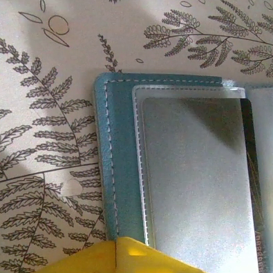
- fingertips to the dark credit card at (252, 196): 6.9 cm.
